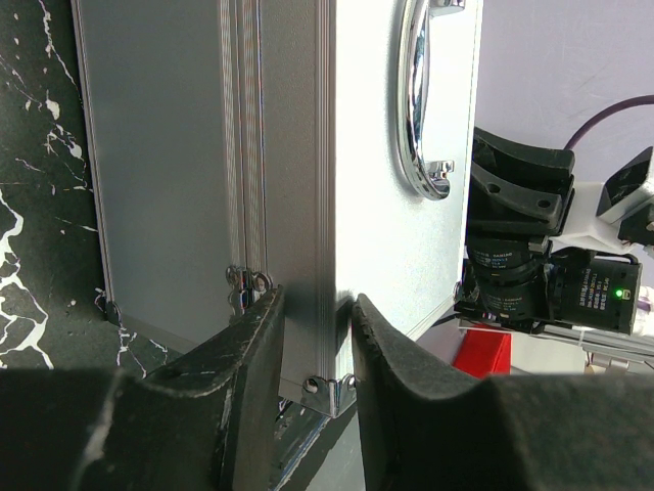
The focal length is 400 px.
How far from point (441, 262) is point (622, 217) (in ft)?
0.444

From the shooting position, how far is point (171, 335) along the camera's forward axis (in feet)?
0.639

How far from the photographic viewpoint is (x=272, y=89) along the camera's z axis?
133 mm

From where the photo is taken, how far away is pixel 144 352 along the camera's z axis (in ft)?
0.845

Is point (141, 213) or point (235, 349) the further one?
point (141, 213)

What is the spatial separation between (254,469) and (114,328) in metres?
0.188

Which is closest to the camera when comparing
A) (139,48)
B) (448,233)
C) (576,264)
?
(139,48)

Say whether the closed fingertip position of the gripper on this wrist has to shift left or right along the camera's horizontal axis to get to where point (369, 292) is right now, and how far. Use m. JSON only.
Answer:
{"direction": "right", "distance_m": 0.021}

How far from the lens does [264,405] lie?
9.5 cm

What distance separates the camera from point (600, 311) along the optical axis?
0.297 m

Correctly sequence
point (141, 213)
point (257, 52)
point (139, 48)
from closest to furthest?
1. point (257, 52)
2. point (139, 48)
3. point (141, 213)

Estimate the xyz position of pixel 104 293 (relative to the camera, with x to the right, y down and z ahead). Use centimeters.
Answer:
(-12.4, 2.6, 23.0)

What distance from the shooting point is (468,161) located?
23.5 centimetres

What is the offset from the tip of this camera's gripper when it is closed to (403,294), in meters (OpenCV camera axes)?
(0.039, 0.002, 0.032)

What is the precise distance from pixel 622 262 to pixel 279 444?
0.341 m

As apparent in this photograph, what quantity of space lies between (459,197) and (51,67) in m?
0.222

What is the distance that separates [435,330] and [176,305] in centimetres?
67.4

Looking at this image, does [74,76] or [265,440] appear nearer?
[265,440]

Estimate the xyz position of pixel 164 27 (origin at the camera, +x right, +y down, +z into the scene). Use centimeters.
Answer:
(-6.1, -8.7, 15.6)

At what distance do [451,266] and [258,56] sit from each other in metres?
0.157

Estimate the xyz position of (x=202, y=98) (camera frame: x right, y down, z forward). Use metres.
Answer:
(-0.044, -0.057, 0.151)

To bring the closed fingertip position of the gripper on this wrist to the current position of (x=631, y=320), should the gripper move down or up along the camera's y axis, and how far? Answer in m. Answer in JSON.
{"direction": "down", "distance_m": 0.033}

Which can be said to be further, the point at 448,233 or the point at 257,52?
the point at 448,233

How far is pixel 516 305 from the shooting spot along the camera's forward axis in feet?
1.126

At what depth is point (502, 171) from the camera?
11.69 inches

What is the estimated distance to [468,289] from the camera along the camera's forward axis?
22.50 inches

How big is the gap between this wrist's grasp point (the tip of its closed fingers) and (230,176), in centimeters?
5.6
